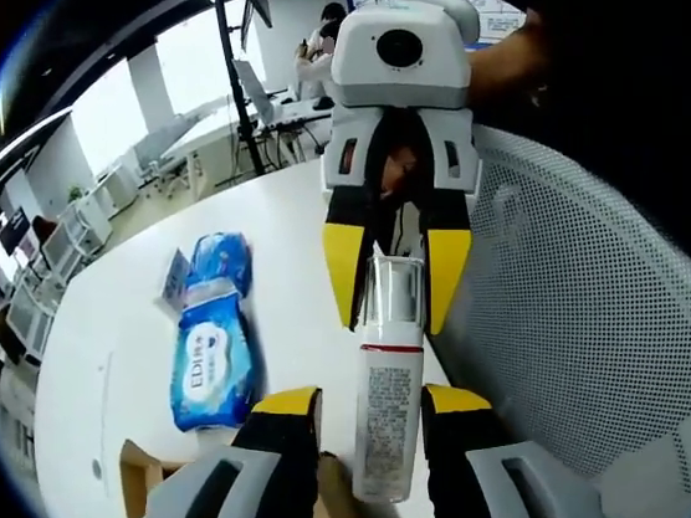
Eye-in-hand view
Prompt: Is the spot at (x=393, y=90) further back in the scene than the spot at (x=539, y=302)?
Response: no

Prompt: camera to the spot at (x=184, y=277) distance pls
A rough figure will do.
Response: 40 centimeters

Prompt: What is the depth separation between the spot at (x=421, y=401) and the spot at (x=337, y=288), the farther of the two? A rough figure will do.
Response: 2 centimeters

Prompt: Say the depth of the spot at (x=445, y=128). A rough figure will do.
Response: 13 centimeters

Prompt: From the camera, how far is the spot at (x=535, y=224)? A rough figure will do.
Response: 18 centimeters

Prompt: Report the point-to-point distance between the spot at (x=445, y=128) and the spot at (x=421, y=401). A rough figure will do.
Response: 14 centimeters

